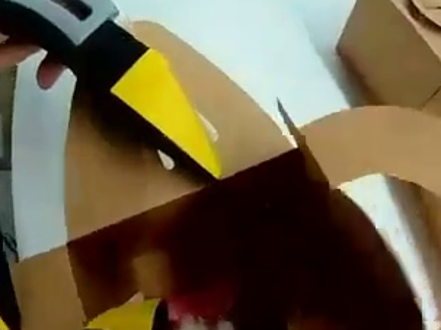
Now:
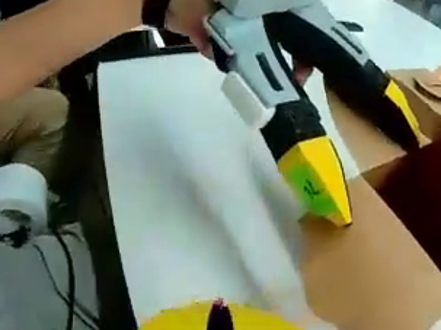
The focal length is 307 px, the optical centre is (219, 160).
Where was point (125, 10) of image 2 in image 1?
moved
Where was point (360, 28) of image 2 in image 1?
out of view
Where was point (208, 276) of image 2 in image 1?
hidden
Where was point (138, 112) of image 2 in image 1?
hidden
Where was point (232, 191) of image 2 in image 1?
hidden
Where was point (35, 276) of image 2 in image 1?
out of view
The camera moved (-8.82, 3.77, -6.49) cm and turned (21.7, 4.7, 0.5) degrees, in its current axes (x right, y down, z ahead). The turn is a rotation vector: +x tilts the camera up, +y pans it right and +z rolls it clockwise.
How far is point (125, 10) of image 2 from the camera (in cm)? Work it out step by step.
In image 1: it moved, so can't triangulate
Depth ≈ 21.0 cm
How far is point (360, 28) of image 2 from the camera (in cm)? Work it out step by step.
In image 1: out of view, so can't triangulate
Depth ≈ 58.3 cm
